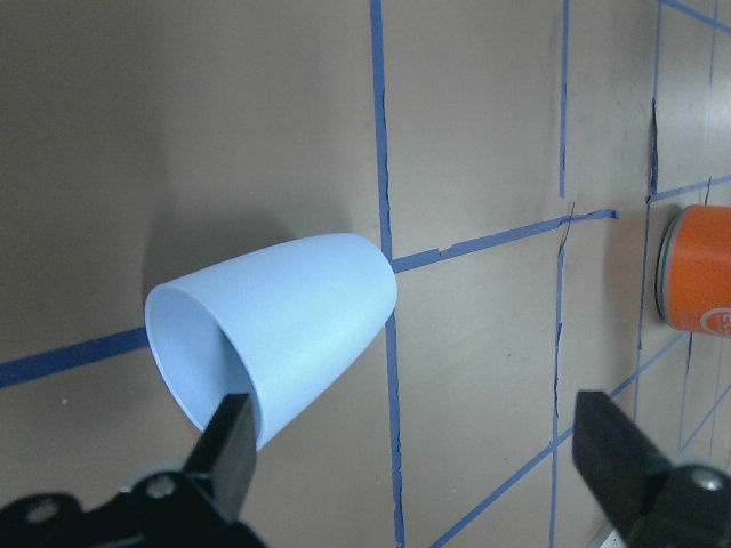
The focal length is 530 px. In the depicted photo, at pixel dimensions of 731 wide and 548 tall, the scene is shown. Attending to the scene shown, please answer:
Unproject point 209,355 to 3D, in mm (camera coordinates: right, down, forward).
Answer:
(-79, 40, 255)

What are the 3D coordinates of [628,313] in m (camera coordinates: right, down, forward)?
(0.321, 0.053, 0.676)

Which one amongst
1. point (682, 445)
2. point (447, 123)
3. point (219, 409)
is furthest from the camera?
point (682, 445)

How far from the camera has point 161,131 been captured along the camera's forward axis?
0.24 metres

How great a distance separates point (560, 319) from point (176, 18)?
0.44m

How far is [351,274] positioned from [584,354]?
0.43 metres

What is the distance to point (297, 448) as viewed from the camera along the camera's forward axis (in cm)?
31.8

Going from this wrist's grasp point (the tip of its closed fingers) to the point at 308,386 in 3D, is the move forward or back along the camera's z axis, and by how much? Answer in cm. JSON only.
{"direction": "forward", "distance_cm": 6.3}

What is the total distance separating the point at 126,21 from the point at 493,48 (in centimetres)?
27.4

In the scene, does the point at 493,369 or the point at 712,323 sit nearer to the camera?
the point at 493,369

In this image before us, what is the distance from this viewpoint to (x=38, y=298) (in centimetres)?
21.3

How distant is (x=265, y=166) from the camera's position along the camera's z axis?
27.9 centimetres

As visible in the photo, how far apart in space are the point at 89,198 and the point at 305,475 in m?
0.20

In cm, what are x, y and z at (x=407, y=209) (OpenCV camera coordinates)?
(2.2, -4.2, 36.0)

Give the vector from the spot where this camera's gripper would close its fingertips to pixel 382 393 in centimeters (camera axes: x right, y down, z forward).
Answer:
(-0.7, 4.4, 20.6)

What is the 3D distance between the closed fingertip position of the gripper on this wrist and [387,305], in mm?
115

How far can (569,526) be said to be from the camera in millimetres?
628

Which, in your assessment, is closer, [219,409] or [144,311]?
[219,409]

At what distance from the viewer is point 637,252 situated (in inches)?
26.46

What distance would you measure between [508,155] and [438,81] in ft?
0.34

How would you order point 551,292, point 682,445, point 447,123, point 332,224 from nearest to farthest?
point 332,224, point 447,123, point 551,292, point 682,445

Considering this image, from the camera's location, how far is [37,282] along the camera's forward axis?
0.21 m

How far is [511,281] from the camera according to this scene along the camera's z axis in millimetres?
465

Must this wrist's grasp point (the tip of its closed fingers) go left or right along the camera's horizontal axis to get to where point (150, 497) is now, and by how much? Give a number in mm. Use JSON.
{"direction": "left", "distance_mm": 52}

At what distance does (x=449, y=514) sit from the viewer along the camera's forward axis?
442 millimetres

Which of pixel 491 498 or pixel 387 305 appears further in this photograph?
pixel 491 498

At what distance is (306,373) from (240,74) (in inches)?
5.94
